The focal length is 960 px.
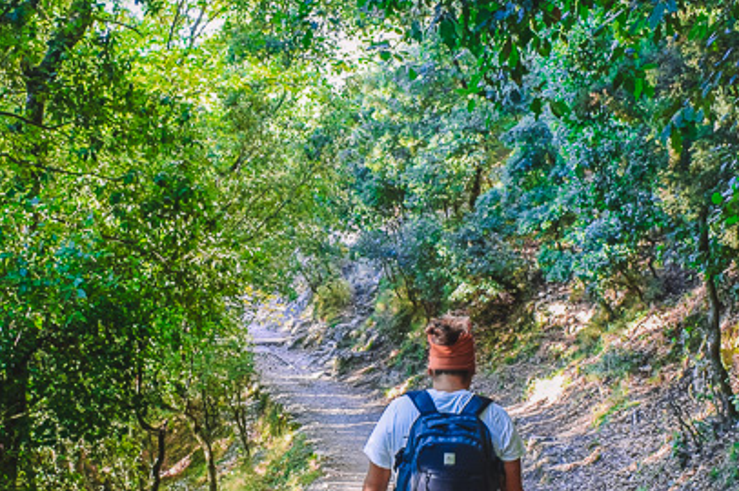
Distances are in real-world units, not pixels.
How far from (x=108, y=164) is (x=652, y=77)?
540cm

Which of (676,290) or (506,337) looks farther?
(506,337)

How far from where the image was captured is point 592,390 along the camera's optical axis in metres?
16.0

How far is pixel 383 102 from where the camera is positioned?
906 inches

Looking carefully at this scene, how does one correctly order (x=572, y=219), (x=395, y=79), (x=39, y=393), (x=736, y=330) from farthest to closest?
(x=395, y=79) > (x=572, y=219) > (x=736, y=330) > (x=39, y=393)

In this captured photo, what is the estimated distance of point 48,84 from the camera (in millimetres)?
8847

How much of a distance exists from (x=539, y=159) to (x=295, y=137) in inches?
316

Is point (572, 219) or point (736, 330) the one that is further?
point (572, 219)

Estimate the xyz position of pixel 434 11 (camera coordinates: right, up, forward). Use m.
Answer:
(0.32, 1.23, 5.41)

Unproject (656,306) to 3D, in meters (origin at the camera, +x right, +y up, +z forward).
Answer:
(4.63, -1.07, 16.56)

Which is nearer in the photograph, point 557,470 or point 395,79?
point 557,470

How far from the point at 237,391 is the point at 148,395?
9.02 meters

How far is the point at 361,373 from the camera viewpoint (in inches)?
1145

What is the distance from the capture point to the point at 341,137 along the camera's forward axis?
77.5ft

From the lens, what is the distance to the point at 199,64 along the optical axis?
45.8 ft

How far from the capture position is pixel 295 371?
110ft

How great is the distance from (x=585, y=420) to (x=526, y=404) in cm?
354

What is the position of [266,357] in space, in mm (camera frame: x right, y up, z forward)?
(-4032, -4375, 36752)

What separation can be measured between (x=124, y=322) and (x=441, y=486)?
522 cm

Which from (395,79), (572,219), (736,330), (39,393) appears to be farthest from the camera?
(395,79)

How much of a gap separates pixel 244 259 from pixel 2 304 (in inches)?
153

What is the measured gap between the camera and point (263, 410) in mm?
26308

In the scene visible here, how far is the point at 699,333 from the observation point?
13.5 metres
